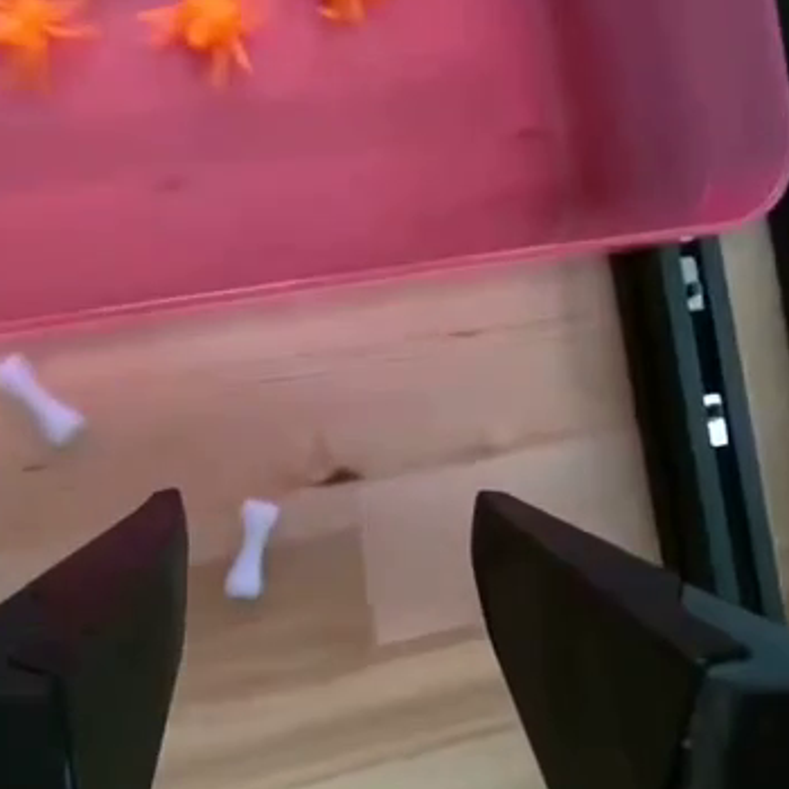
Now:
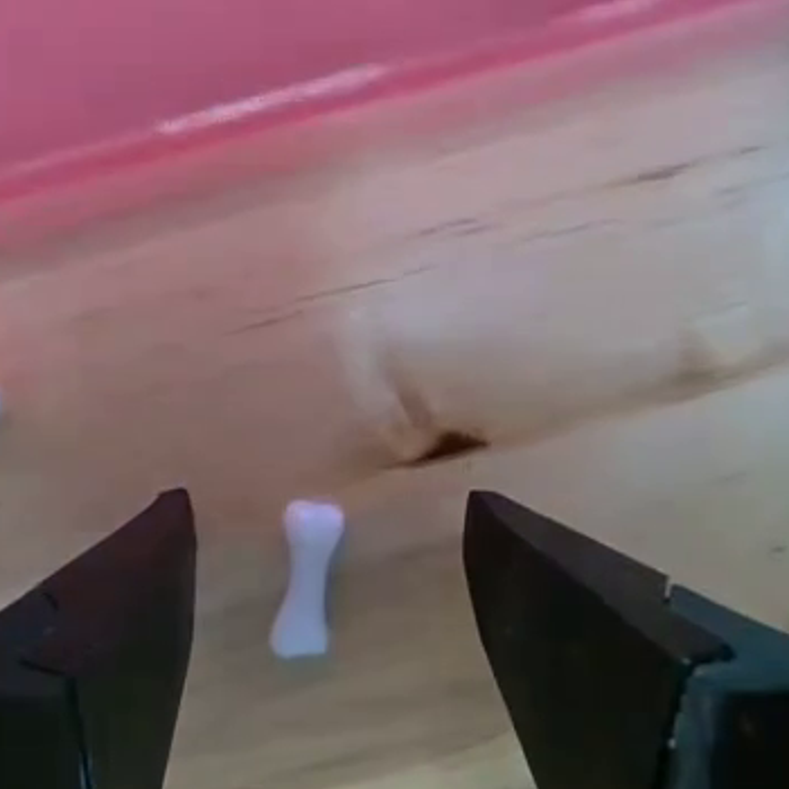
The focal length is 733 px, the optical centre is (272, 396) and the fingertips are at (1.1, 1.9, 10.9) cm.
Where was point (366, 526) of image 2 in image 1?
[290, 519]
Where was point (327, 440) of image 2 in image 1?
[268, 466]
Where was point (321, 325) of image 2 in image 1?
[272, 397]
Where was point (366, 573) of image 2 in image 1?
[288, 548]
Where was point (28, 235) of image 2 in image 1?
[118, 328]
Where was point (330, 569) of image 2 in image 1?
[267, 544]
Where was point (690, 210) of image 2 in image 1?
[481, 354]
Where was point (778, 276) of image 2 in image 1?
[527, 395]
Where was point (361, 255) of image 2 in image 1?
[296, 361]
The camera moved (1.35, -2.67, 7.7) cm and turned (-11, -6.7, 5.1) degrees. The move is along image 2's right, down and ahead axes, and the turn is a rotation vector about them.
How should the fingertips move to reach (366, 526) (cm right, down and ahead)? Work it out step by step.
In image 1: (290, 519)
Lens distortion: small
Without the rotation = (290, 519) rotated by (11, 6.7, -5.1) degrees = (380, 372)
Parallax in y = 372 - 526 = -154 px
Pixels from centre = 372 - 396 = -24 px
Depth = (focal length * move down - pixels from centre * move ahead) / parallax = (733 * (-2.67) - (-24) * 7.7) / (-154) = (-1957.11 - (-184.8)) / (-154) = -1772.31 / (-154) = 11.5 cm
Right of the camera = (x - centre x) * depth / focal length = (366 - 272) * 11.5 / 733 = 1.5 cm
Down from the camera = (y - centre y) * depth / focal length = (526 - 396) * 11.5 / 733 = 2.0 cm
Offset = (right, down, depth) - fingertips = (1.5, 2.0, 11.5) - (1.1, 1.9, 10.9) = (0.4, 0.1, 0.6) cm
Between the fingers? maybe
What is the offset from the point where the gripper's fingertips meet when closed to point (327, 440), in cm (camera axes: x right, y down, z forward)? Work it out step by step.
In image 1: (268, 466)
Lens distortion: small
Without the rotation = (268, 466) rotated by (11, 6.7, -5.1) degrees = (354, 321)
Parallax in y = 321 - 440 = -119 px
Pixels from centre = 321 - 396 = -75 px
Depth = (focal length * move down - pixels from centre * move ahead) / parallax = (733 * (-2.67) - (-75) * 7.7) / (-119) = (-1957.11 - (-577.5)) / (-119) = -1379.61 / (-119) = 11.6 cm
Right of the camera = (x - centre x) * depth / focal length = (327 - 272) * 11.6 / 733 = 0.9 cm
Down from the camera = (y - centre y) * depth / focal length = (440 - 396) * 11.6 / 733 = 0.7 cm
Offset = (right, down, depth) - fingertips = (0.9, 0.7, 11.6) - (1.1, 1.9, 10.9) = (-0.2, -1.2, 0.7) cm
Between the fingers? maybe
